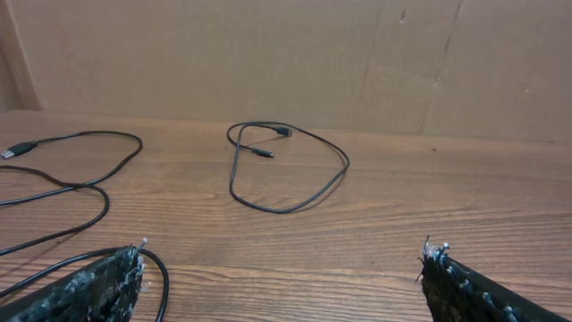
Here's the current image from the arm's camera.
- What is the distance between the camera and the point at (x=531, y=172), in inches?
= 20.5
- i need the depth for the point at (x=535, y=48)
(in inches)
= 22.0
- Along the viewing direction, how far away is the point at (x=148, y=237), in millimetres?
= 326
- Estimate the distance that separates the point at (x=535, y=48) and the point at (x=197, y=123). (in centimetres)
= 68.6
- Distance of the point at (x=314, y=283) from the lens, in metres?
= 0.288
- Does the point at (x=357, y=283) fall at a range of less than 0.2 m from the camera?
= No.
